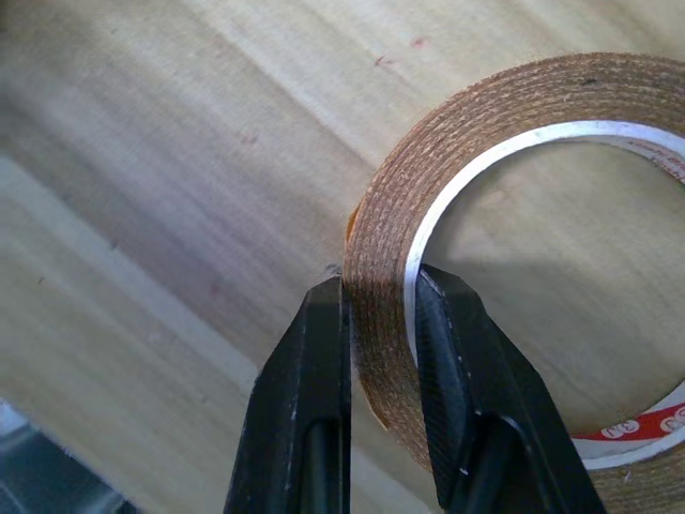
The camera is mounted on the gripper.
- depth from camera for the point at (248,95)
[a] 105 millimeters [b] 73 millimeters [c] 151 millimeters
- a
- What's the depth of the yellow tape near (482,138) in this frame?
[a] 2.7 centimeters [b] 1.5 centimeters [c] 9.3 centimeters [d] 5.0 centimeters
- c
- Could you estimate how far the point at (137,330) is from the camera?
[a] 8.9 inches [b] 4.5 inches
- b
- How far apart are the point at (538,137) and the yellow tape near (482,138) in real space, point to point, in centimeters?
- 1.2 centimeters
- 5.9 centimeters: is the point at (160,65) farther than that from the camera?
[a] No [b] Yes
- b
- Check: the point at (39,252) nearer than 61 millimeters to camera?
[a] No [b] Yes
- a
